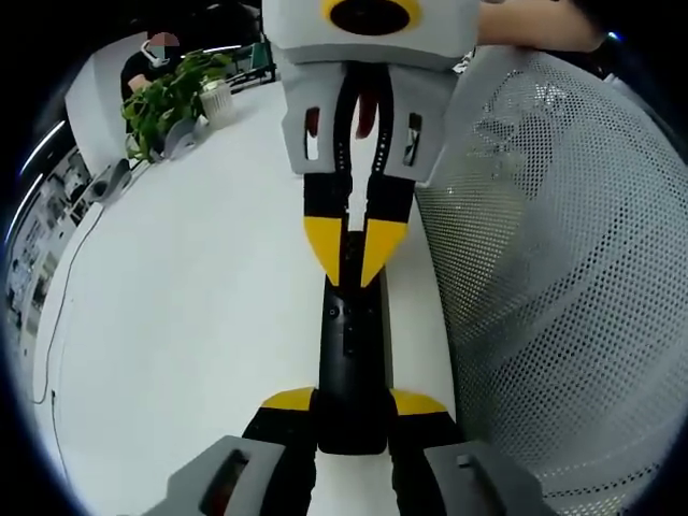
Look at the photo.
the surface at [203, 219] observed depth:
23 centimeters
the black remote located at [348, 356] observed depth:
14 centimeters
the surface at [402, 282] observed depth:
18 centimeters
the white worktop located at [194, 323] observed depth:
16 centimeters
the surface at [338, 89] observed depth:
8 centimeters
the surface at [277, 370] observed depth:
15 centimeters
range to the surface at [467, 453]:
5 centimeters
